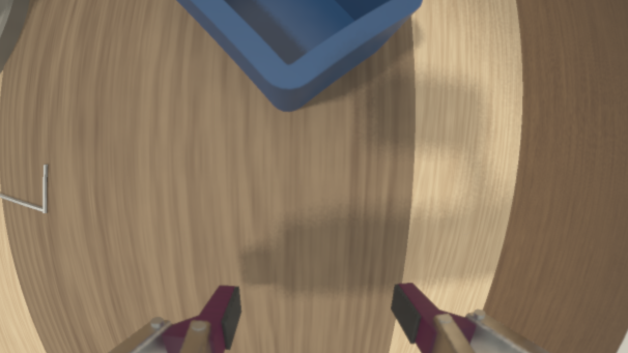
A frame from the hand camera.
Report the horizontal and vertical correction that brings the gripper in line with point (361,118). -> Move 0.021 m to the right and 0.077 m up.
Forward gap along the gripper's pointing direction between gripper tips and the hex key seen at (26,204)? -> Still 0.017 m.
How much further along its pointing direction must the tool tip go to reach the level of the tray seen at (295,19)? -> Around 0.022 m to go.
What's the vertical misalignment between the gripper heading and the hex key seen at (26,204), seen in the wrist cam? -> Estimate: 0.041 m up.
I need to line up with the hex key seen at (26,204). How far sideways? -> 0.184 m to the left to line up with the hex key seen at (26,204).
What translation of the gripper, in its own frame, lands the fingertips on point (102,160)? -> The fingertips need to go 0.112 m to the left, 0.062 m up and 0.022 m forward.
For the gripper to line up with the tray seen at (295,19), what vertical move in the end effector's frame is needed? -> 0.126 m up in the wrist view.
